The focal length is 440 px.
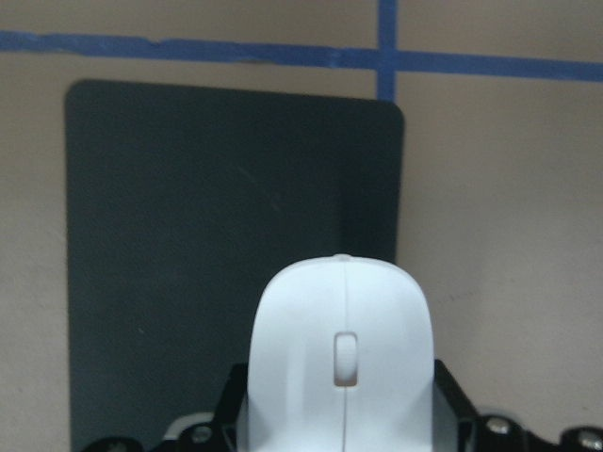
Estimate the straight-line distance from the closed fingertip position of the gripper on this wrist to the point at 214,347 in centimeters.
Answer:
8.6

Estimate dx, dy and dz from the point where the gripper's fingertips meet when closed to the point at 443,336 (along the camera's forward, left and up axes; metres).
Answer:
(0.077, -0.063, -0.002)

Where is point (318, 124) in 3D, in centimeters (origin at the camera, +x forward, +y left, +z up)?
(21.6, -0.6, 4.9)

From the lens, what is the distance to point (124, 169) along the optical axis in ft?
0.691

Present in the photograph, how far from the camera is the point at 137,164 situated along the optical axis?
0.691 feet

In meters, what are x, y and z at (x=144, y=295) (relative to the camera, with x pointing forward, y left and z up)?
(0.217, 0.081, -0.036)

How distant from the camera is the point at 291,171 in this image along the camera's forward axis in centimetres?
21.6

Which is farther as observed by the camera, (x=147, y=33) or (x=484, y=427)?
(x=147, y=33)

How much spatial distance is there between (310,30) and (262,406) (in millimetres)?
170

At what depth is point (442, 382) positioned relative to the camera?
137 mm

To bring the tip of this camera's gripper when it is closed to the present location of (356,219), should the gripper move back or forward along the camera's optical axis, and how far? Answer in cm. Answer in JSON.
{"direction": "forward", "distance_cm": 6.4}

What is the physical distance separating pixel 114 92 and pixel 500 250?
212 millimetres

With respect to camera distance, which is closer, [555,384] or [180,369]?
[180,369]

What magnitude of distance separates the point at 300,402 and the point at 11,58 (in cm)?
20.1

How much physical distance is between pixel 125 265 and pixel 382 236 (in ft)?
0.426

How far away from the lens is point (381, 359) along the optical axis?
0.441 ft

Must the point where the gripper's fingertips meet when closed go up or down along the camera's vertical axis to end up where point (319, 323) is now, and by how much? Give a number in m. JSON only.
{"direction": "up", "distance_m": 0.028}

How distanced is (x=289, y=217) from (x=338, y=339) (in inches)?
3.65

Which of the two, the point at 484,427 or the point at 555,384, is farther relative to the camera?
the point at 555,384

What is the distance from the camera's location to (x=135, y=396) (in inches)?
8.80

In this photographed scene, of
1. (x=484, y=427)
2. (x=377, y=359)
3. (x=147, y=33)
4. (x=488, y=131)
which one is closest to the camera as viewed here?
(x=484, y=427)

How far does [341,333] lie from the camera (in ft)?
0.447

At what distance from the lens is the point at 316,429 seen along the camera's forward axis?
0.454ft

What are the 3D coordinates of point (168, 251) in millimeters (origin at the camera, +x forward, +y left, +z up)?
(215, 69, -14)

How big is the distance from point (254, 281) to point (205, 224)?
0.037 metres

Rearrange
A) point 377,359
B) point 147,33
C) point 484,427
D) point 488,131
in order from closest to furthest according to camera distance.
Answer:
point 484,427, point 377,359, point 147,33, point 488,131

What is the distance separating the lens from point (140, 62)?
0.206 metres
